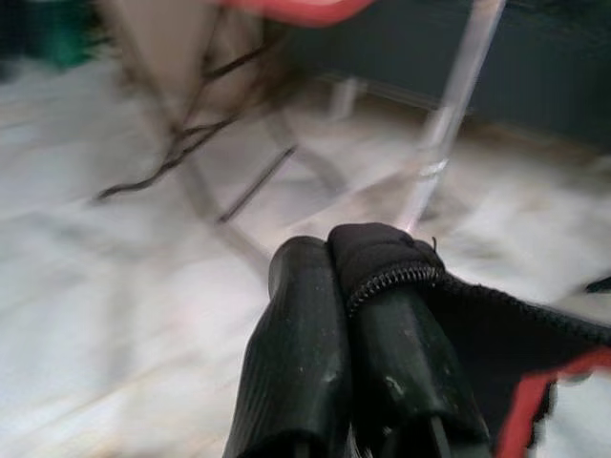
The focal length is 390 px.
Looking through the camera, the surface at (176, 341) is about 87.5 centimeters away.
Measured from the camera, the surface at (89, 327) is 87.7 centimeters away.
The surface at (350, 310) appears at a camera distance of 6.5 centimeters.
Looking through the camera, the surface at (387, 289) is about 6.6 centimeters away.
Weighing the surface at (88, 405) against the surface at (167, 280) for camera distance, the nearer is the surface at (88, 405).
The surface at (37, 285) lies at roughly 92.5 centimeters from the camera.
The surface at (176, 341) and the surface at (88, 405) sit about 20.2 centimeters from each other.
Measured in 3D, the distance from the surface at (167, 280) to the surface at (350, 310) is 97.7 centimeters.
